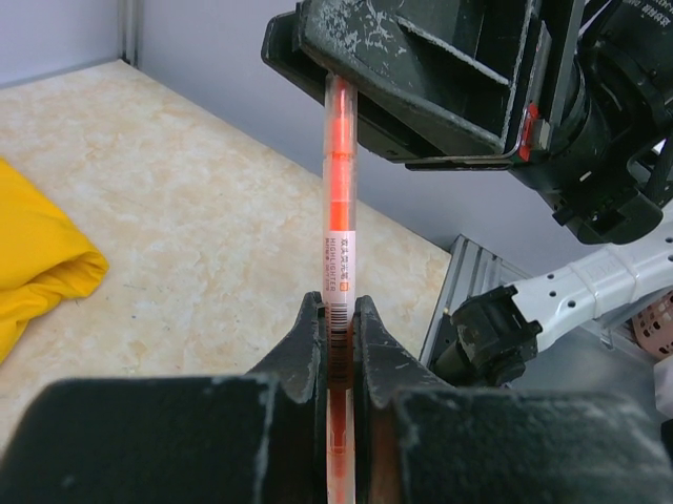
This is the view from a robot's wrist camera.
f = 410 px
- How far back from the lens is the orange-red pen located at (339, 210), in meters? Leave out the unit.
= 0.118
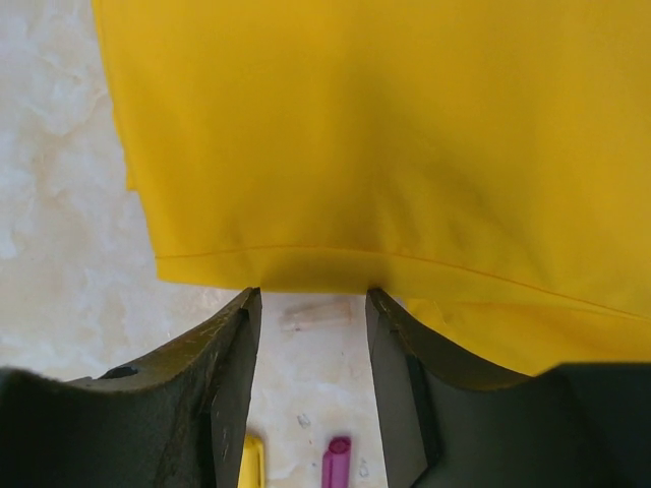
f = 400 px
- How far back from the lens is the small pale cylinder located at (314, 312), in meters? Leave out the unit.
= 0.187
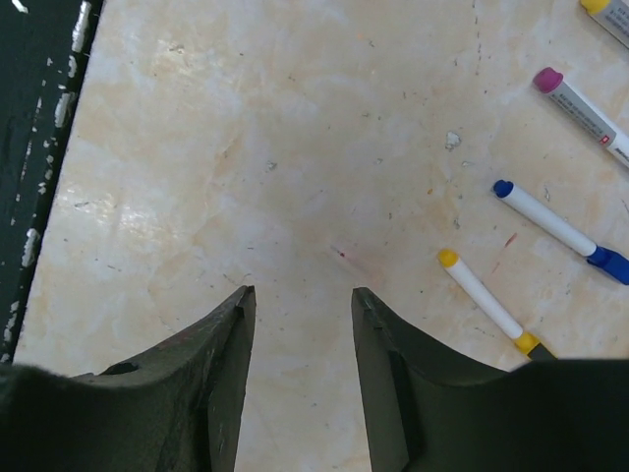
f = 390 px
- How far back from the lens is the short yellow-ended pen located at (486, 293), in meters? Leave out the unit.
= 0.212
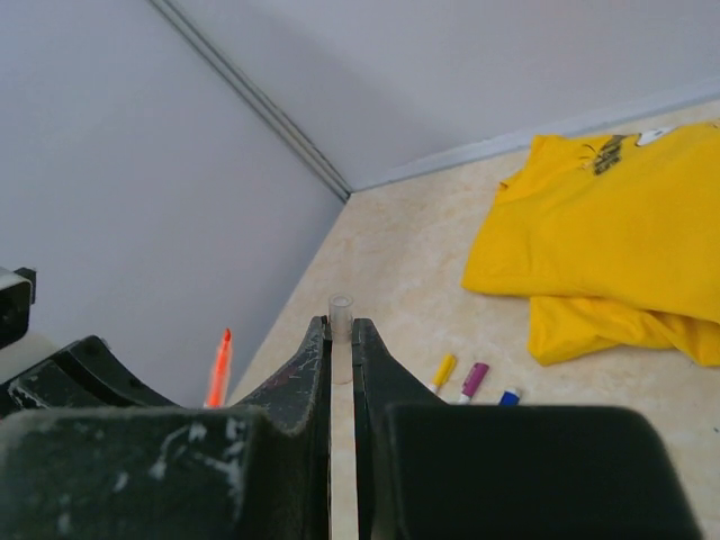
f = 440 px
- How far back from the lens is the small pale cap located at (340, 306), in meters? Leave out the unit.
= 0.141
